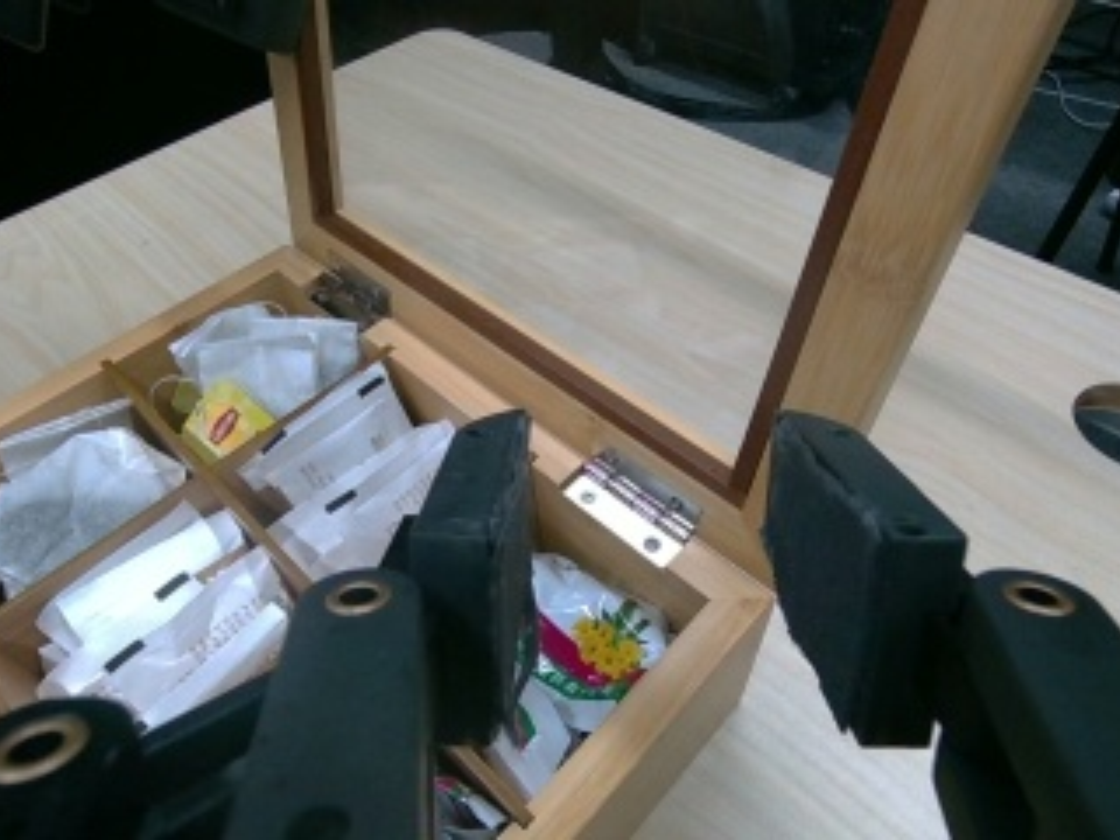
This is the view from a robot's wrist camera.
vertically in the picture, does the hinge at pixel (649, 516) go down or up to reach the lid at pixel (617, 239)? Up.
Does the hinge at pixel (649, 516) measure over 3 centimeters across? No.
